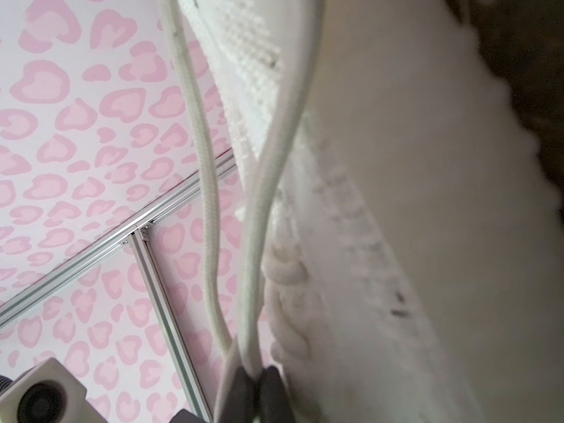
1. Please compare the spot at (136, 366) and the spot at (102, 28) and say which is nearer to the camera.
The spot at (102, 28).
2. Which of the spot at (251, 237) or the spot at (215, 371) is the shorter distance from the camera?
The spot at (251, 237).
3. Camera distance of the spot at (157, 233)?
0.820 m.
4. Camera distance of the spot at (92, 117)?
0.525 m.
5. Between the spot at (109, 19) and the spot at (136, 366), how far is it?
0.647 m.
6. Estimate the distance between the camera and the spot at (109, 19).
0.415 m.
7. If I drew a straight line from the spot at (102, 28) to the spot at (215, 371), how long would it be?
0.614 m.
